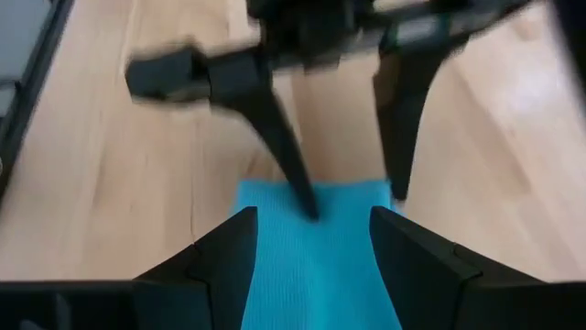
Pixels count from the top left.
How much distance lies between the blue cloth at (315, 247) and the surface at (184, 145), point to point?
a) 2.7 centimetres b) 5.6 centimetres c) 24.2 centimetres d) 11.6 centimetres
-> d
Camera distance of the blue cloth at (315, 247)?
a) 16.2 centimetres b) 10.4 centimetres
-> a
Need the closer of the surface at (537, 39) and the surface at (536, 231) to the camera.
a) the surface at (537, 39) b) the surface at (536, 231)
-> b
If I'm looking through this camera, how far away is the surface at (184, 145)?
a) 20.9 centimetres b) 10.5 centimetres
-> a
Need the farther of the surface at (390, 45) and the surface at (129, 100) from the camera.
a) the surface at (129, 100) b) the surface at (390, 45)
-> a
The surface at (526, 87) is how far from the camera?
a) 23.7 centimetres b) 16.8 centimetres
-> a
